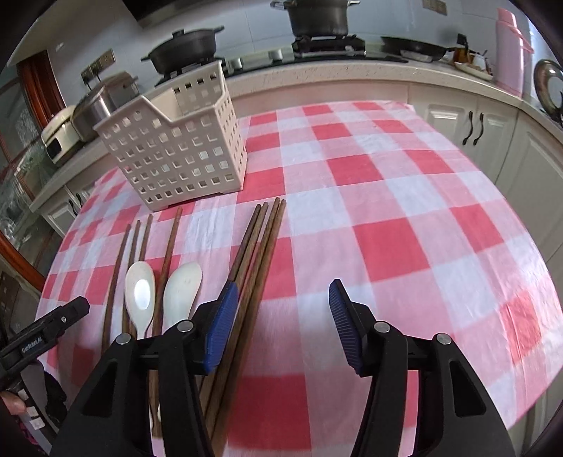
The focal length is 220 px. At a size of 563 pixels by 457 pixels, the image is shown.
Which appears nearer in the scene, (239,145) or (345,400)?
(345,400)

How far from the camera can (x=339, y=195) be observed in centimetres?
21.6

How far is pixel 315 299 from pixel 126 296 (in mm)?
170

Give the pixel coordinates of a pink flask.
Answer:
(510,45)

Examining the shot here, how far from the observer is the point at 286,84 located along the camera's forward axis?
373mm

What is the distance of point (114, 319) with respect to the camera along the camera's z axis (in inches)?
6.50

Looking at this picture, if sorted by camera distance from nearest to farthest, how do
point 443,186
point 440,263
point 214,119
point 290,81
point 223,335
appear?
point 223,335, point 440,263, point 214,119, point 443,186, point 290,81

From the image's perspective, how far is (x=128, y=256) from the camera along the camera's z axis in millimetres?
220

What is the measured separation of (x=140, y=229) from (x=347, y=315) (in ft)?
0.903

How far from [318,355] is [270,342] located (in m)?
0.034

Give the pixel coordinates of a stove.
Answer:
(329, 46)

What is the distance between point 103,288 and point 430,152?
0.475 metres

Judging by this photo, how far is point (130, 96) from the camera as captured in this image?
0.609 meters

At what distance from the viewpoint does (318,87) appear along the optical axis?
0.386 meters

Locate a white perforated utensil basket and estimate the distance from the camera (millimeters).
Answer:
[176,148], 196 millimeters

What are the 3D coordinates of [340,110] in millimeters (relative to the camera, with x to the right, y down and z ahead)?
(116, -245, 376)

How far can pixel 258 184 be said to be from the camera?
254mm

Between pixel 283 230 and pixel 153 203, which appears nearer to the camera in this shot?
pixel 283 230

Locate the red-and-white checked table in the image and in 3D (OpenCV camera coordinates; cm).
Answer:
[386,211], at (10.0, -2.1, 19.2)

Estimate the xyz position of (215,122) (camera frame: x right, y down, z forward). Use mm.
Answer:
(-64, -105, 181)

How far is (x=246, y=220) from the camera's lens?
218 millimetres
